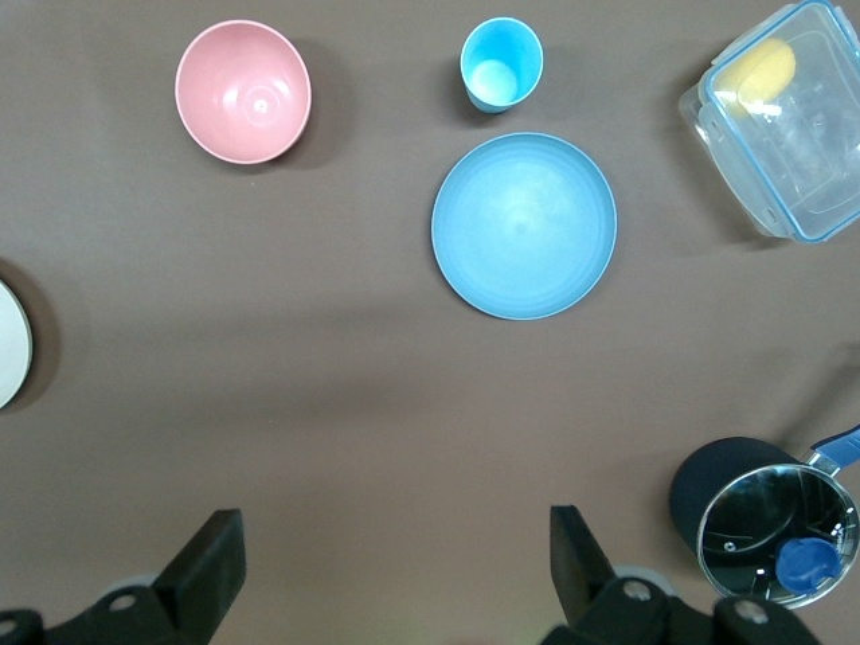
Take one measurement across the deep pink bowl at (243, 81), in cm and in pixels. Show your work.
Physical size: about 13.4 cm
Opposite edges: (175, 92), (311, 92)
Size in pixels = 311 - 175 = 136 px
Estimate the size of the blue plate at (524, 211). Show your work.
Physical size: about 20.4 cm
Opposite edges: (524, 133), (524, 319)
Size in pixels = 319 - 133 = 186 px
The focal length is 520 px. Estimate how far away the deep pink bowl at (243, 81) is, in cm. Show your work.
Distance from the camera = focal length * physical size / size in pixels = 520 * 13.4 / 136 = 51.2 cm
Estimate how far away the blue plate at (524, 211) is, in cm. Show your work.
Distance from the camera = focal length * physical size / size in pixels = 520 * 20.4 / 186 = 57.0 cm
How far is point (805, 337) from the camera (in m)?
0.60
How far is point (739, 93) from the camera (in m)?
0.51
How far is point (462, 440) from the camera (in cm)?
62.7
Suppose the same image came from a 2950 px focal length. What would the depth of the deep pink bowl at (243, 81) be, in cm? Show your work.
Distance from the camera = focal length * physical size / size in pixels = 2950 * 13.4 / 136 = 290.7 cm
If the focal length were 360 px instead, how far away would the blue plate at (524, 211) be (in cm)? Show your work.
Distance from the camera = focal length * physical size / size in pixels = 360 * 20.4 / 186 = 39.5 cm
